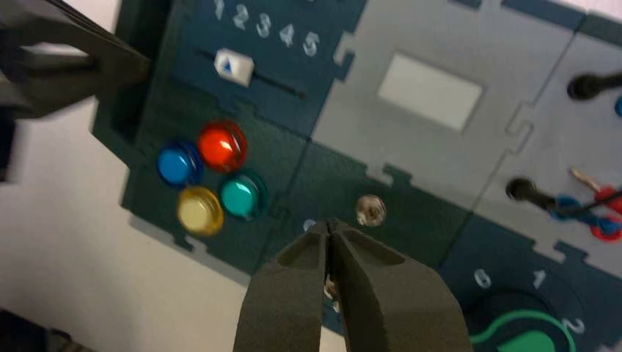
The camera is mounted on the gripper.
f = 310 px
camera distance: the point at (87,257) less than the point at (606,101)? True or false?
False.
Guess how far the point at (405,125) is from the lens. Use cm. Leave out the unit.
17.4
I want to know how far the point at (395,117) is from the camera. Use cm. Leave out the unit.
17.4
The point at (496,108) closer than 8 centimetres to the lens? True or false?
False.
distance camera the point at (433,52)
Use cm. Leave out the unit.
16.5
